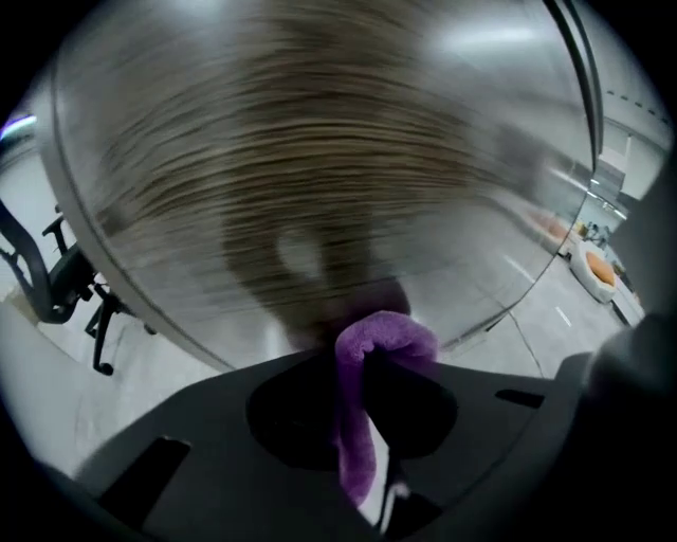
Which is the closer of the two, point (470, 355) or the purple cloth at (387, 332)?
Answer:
the purple cloth at (387, 332)
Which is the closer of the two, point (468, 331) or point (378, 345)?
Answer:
point (378, 345)
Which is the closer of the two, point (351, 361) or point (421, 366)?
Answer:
point (421, 366)
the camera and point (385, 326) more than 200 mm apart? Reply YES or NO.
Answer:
NO
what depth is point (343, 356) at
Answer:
88 mm
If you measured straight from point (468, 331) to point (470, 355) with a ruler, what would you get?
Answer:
353 mm
